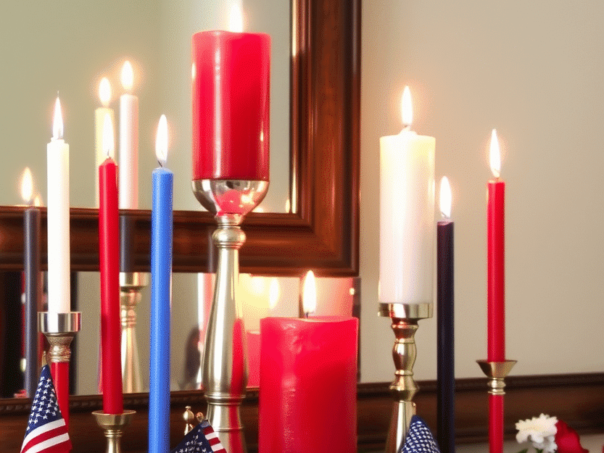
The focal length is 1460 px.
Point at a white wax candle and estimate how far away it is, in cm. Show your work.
Pixel: (57, 217)
Opposite edges: (57, 96), (57, 312)
Span in pixels = 312 - 96 = 216 px
Real span ≈ 19.1 cm
Depth = focal length × real span / span in pixels = 1460 × 19.1 / 216 = 129.1 cm
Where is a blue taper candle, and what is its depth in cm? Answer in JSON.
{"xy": [160, 302], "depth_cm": 132.1}
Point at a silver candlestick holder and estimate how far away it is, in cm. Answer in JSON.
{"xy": [227, 309], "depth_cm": 139.0}
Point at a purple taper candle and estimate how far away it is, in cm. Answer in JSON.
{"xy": [446, 329], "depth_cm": 141.1}
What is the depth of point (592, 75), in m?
1.700
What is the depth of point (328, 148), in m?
1.529
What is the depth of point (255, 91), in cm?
137.8
